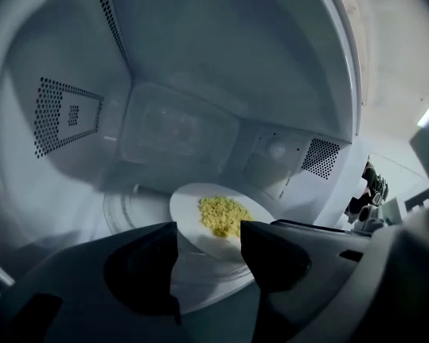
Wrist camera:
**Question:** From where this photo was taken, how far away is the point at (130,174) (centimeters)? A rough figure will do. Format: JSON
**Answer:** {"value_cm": 19}

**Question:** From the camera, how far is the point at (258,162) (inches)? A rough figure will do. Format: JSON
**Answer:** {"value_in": 10}

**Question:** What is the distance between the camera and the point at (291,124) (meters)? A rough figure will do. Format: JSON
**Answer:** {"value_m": 0.19}

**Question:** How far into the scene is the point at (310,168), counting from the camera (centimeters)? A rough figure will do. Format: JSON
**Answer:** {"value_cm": 17}

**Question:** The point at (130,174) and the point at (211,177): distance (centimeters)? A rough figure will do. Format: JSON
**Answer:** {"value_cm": 22}

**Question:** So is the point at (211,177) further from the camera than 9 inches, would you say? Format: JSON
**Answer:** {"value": true}

